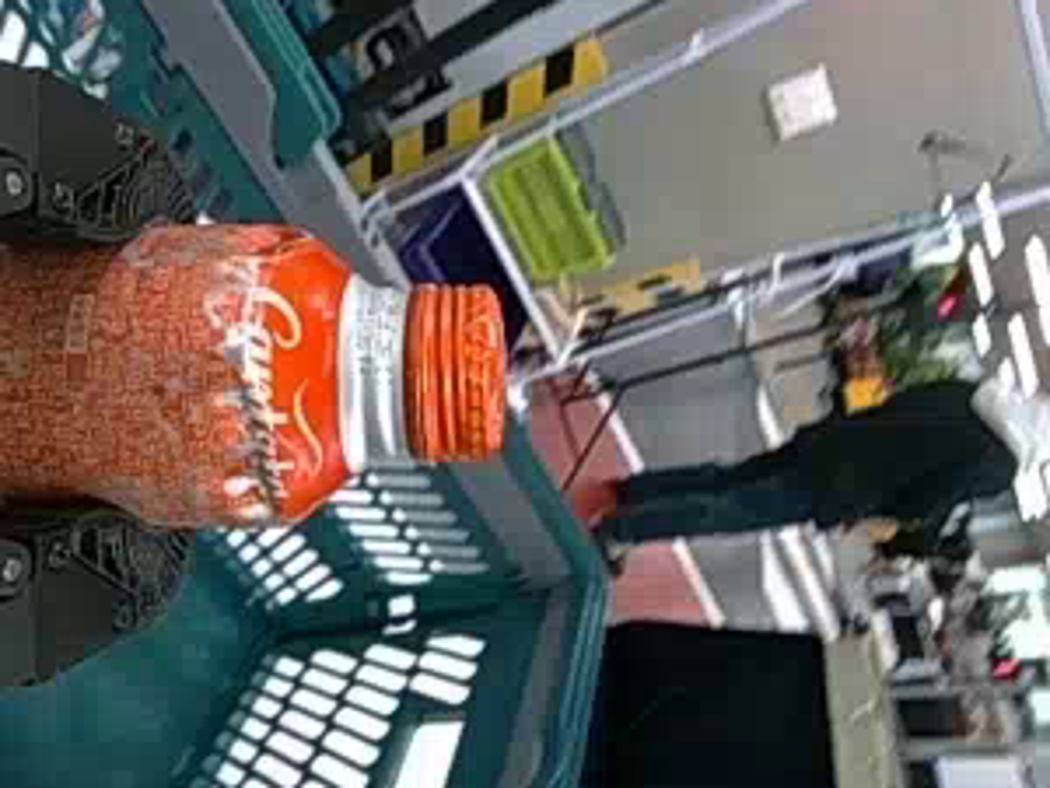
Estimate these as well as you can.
If the image's left-right axis were reversed, which side of the orange bottle @ 176,376 would the cap @ 453,323 be on: right or left?
Options: right | left
left
Which of the orange bottle @ 176,376 or the cap @ 453,323 would come nearer the other if slid leftward in the camera's view?
Options: the orange bottle | the cap
the cap
